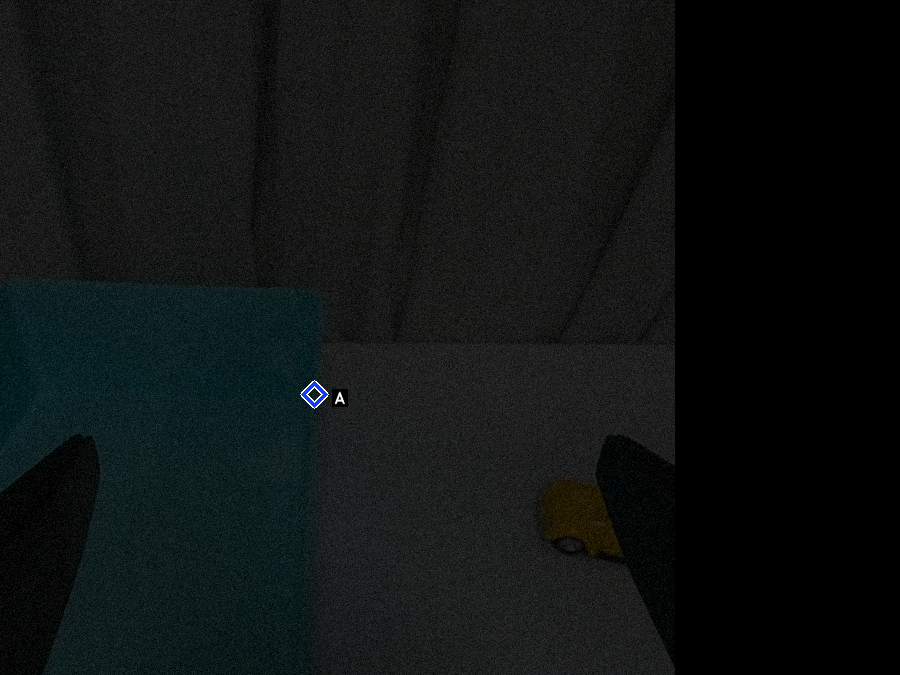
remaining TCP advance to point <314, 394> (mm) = 212
